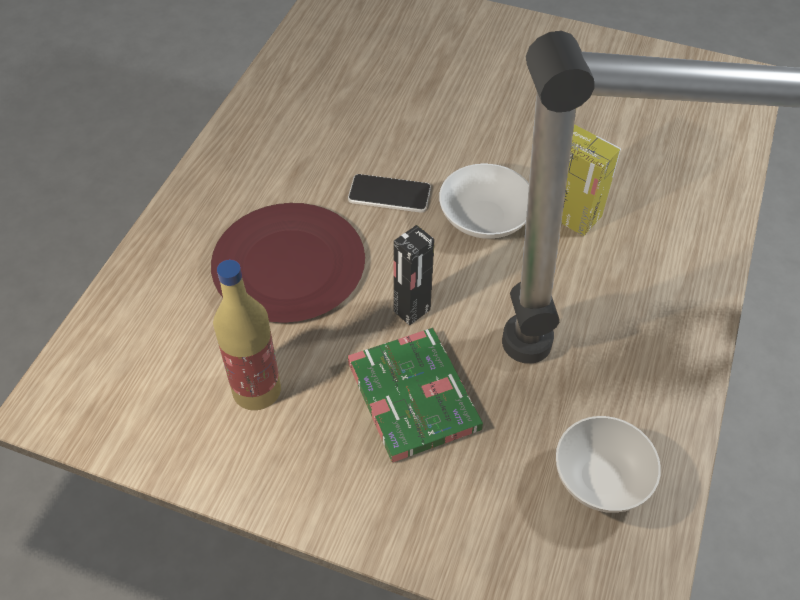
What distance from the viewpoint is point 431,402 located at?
53.97 inches

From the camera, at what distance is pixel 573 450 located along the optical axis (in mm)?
1332

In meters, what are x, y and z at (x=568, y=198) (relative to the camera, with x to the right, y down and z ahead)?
(0.291, -0.175, 1.561)

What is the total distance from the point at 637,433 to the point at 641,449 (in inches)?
0.96

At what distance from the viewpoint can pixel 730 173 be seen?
1.695m

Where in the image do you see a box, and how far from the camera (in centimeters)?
(588, 180), 150.1 centimeters

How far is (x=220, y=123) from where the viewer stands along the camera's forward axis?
1766 millimetres

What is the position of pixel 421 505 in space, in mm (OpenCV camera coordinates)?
(31, 295, 1295)

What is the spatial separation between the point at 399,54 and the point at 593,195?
0.604m

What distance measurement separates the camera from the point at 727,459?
6.882 feet

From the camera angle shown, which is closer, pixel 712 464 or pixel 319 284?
pixel 712 464

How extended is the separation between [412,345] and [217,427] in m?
0.326

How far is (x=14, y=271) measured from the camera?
2412 mm

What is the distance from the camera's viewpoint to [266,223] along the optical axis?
1599 millimetres

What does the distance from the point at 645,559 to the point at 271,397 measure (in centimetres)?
58.9

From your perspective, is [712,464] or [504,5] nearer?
[712,464]

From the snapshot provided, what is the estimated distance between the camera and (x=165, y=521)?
1997 millimetres

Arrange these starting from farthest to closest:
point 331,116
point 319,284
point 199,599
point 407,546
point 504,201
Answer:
1. point 199,599
2. point 331,116
3. point 504,201
4. point 319,284
5. point 407,546
